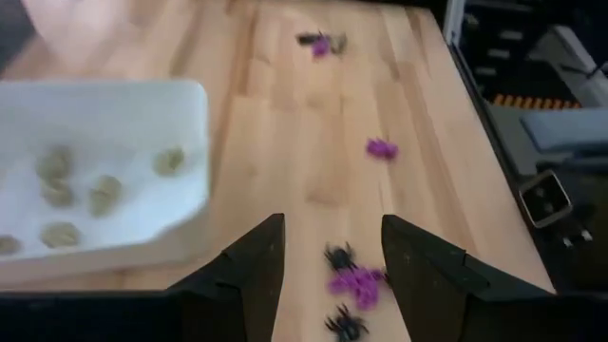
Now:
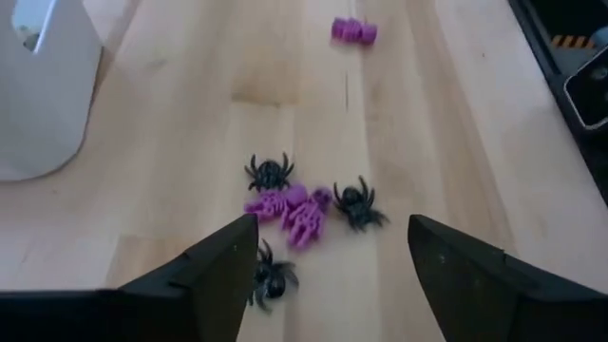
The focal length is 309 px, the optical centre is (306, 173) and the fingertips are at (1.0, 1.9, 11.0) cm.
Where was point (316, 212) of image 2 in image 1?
[374, 284]
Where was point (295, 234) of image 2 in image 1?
[363, 299]
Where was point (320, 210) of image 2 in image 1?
[376, 283]
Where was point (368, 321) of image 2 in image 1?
out of view
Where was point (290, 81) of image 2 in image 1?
[342, 187]
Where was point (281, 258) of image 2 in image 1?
[355, 316]
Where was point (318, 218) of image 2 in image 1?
[375, 289]
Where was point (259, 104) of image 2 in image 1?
[324, 206]
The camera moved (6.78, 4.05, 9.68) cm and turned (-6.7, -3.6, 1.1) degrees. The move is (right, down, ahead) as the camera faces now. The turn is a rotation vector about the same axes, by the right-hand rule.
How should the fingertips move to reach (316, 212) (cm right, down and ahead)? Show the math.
Same point in image 1: (374, 284)
Lens distortion: small
Without the rotation = (374, 284) rotated by (6.7, 3.6, -1.1) degrees = (394, 245)
Shift in x = 394 - 316 = 78 px
Pixels from centre = 394 - 306 = 88 px
Depth = (focal length · move right - pixels from centre · move ahead) / shift = (309 · 6.78 - 88 · 9.68) / 78 = (2095.02 - 851.84) / 78 = 1243.18 / 78 = 15.9 cm
Right of the camera = (x - centre x) · depth / focal length = (316 - 306) · 15.9 / 309 = 0.5 cm
Down from the camera = (y - centre y) · depth / focal length = (212 - 173) · 15.9 / 309 = 2.0 cm
From the fingertips = (right, down, depth) - fingertips = (0.5, 2.0, 15.9) - (1.0, 1.9, 11.0) = (-0.5, 0.1, 4.9) cm
Between the fingers? no
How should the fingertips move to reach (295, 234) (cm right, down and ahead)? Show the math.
Same point in image 1: (363, 299)
Lens distortion: small
Without the rotation = (363, 299) rotated by (6.7, 3.6, -1.1) degrees = (383, 259)
Shift in x = 383 - 295 = 88 px
Pixels from centre = 383 - 306 = 77 px
Depth = (focal length · move right - pixels from centre · move ahead) / shift = (309 · 6.78 - 77 · 9.68) / 88 = (2095.02 - 745.36) / 88 = 1349.66 / 88 = 15.3 cm
Right of the camera = (x - centre x) · depth / focal length = (295 - 306) · 15.3 / 309 = -0.5 cm
Down from the camera = (y - centre y) · depth / focal length = (234 - 173) · 15.3 / 309 = 3.0 cm
From the fingertips = (right, down, depth) - fingertips = (-0.5, 3.0, 15.3) - (1.0, 1.9, 11.0) = (-1.5, 1.1, 4.3) cm
Between the fingers? no
